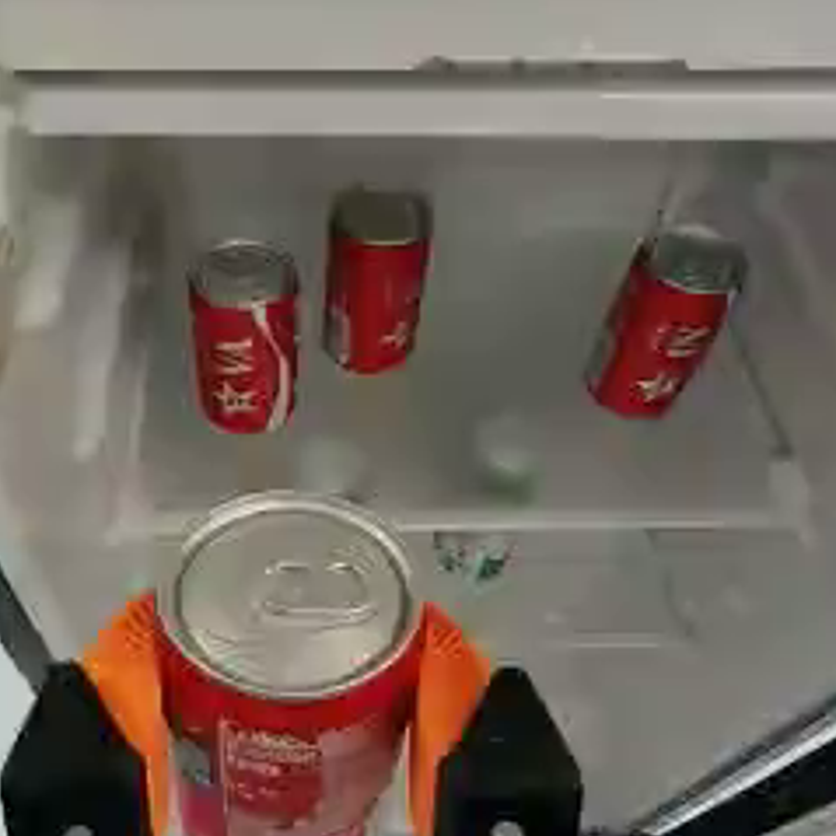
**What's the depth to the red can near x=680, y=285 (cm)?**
42.4 centimeters

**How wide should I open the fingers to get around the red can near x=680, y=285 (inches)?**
2.1 inches

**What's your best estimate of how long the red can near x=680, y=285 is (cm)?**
10.7 centimeters

